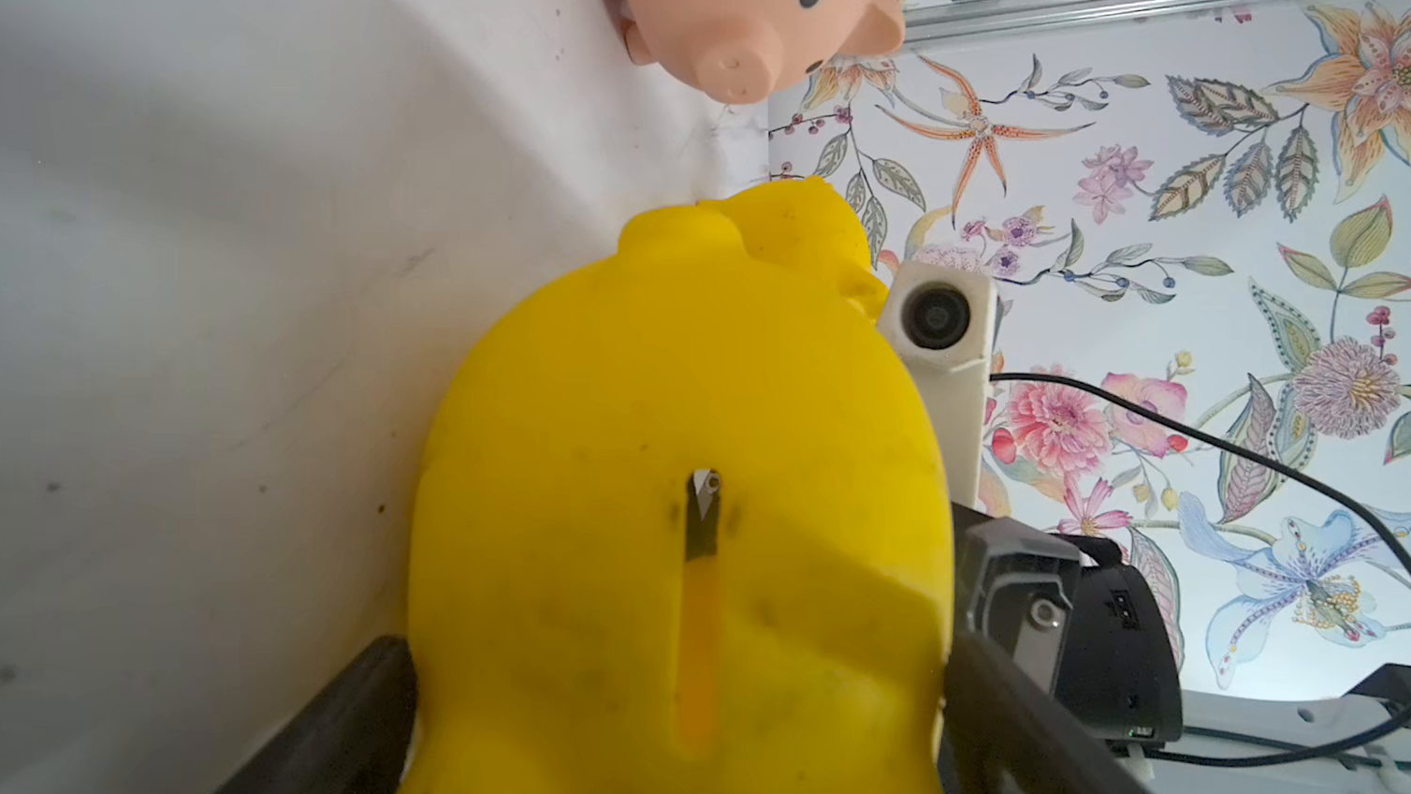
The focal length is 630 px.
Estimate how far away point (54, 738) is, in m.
0.067
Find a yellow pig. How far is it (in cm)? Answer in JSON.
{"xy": [667, 453], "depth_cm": 8.4}
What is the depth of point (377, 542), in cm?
11.4
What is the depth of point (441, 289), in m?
0.133
